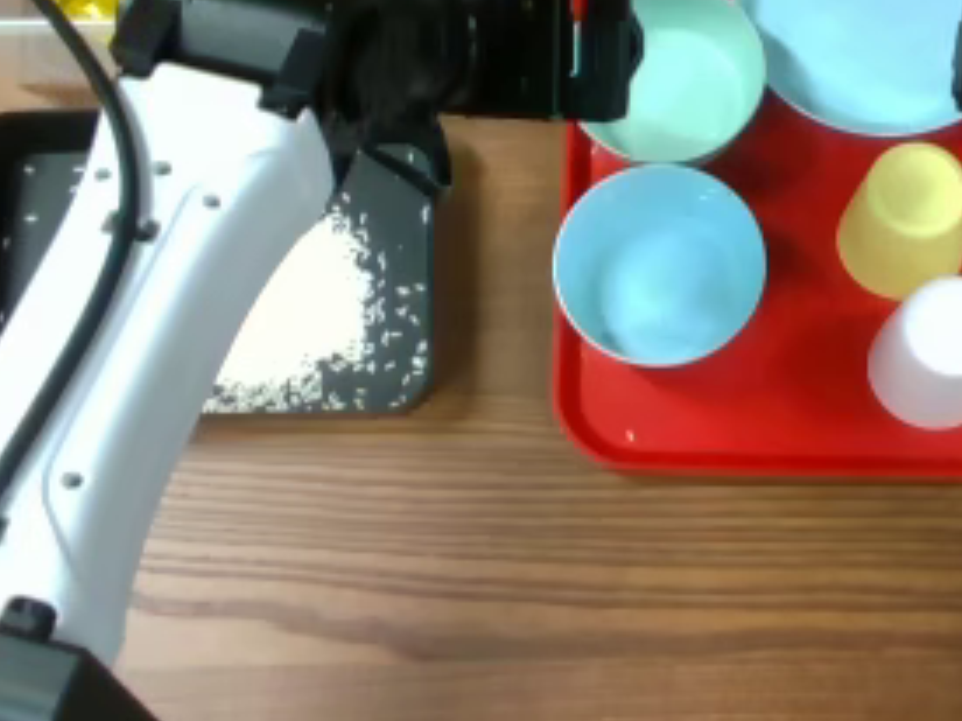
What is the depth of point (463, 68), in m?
0.647
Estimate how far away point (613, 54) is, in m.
0.684
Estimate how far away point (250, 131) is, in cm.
48.5
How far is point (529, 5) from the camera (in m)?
0.671
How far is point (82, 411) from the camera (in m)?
0.439
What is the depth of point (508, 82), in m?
0.679
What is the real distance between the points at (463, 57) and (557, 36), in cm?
4.7
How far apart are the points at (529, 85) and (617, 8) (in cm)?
5.1
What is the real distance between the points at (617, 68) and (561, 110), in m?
0.030
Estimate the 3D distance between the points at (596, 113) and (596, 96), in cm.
0.8
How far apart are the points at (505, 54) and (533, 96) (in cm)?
2.2
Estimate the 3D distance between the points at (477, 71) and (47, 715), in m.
0.337
